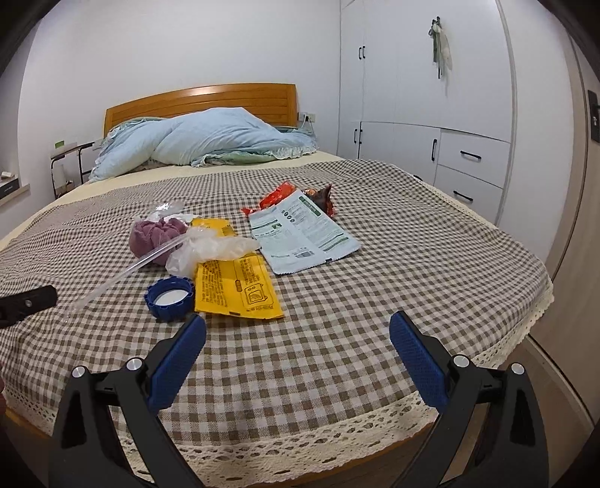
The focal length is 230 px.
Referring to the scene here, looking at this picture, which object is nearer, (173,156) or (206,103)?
(173,156)

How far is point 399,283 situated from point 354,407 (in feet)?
0.504

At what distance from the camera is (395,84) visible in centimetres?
110.8

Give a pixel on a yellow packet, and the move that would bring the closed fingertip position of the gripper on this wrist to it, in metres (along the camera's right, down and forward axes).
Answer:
(236, 288), offset (-0.063, 0.003, 0.095)

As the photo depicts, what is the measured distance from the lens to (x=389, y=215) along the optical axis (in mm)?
421

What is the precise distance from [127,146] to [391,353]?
167.2 cm

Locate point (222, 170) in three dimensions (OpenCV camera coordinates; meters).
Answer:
(-0.311, -0.319, 0.872)

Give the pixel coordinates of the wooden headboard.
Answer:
(202, 98)

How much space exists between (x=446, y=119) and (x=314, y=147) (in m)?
0.823

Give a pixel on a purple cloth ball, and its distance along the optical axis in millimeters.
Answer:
(155, 234), 243 millimeters

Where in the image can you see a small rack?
[66, 164]

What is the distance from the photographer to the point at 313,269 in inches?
10.69

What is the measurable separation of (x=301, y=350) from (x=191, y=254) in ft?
0.516

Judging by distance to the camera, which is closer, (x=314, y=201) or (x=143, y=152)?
(x=314, y=201)

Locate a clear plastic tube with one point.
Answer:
(124, 272)

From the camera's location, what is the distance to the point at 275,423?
0.114 meters

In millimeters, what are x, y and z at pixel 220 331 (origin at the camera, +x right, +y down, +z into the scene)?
(-65, 69, 178)

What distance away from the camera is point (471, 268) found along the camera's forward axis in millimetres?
262

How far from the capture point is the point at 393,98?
1.170 metres

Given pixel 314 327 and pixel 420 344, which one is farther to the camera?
pixel 314 327

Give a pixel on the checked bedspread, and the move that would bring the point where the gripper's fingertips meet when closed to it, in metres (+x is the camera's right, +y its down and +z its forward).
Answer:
[374, 262], offset (0.094, -0.020, 0.150)

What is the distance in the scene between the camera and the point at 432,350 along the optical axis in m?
0.072

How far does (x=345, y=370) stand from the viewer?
0.490 ft
